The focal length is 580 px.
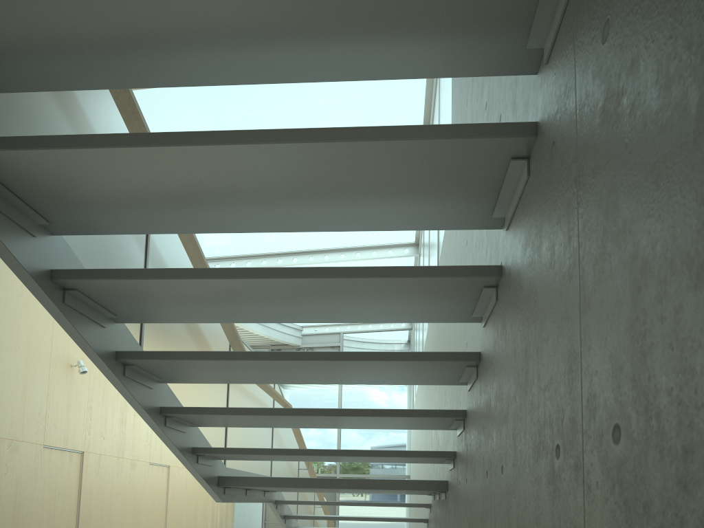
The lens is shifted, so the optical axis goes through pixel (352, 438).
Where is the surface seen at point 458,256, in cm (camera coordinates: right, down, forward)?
(60, -103, 330)

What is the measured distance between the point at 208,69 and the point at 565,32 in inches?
32.4

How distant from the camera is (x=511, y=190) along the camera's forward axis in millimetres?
1638

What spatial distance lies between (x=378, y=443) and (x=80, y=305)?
13652 mm

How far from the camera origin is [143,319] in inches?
94.5

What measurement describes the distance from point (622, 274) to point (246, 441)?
4.03 m

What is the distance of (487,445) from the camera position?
2.13 metres

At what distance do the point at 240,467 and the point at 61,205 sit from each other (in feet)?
9.47

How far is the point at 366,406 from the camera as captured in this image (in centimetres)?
1583

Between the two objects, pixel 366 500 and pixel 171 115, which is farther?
pixel 366 500

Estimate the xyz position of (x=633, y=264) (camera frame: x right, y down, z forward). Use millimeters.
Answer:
(392, -243, 814)

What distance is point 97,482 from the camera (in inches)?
337

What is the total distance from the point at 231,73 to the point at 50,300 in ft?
3.33

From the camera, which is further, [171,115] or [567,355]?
[171,115]

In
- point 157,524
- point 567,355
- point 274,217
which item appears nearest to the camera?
point 567,355

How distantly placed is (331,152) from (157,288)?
858mm

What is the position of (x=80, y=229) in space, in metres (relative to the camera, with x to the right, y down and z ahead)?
(-0.91, -0.70, 1.95)

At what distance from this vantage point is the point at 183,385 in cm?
330

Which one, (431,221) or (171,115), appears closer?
(431,221)

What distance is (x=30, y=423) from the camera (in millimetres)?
6966

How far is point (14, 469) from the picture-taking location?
22.0 feet

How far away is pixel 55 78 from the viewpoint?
147 centimetres

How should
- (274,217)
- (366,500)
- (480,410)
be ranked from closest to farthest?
(274,217)
(480,410)
(366,500)
